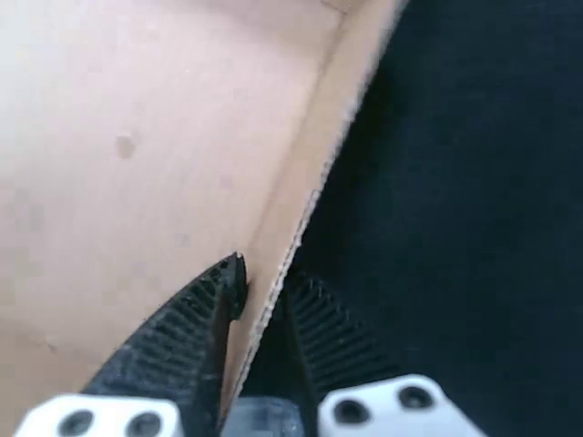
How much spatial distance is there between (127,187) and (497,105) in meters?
0.141

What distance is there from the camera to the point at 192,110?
157 millimetres

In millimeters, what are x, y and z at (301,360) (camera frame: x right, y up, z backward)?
(3, -33, -92)

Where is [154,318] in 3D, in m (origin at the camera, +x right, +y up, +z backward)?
(-0.033, -0.026, -0.103)

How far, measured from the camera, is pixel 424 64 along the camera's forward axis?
0.489ft

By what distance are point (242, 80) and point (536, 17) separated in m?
0.112

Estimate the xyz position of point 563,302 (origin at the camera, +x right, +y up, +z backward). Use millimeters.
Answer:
(109, -35, -163)

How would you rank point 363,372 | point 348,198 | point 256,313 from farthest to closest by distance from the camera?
point 348,198
point 256,313
point 363,372

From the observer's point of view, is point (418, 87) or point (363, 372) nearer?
point (363, 372)

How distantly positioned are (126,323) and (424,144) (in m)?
0.128

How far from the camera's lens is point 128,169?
156 mm

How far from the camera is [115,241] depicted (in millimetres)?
157

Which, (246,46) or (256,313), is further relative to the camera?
(246,46)

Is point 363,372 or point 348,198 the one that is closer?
point 363,372

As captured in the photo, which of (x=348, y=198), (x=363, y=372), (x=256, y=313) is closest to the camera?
(x=363, y=372)

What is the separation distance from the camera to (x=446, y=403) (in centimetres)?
7.7

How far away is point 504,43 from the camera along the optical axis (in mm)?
152

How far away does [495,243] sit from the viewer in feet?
0.516

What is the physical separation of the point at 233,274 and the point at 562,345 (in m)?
0.136

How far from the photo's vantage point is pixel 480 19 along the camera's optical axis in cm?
15.0

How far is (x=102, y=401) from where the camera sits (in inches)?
2.99

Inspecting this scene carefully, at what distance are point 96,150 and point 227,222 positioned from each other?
0.181ft

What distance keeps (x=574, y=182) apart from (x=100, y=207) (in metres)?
0.181
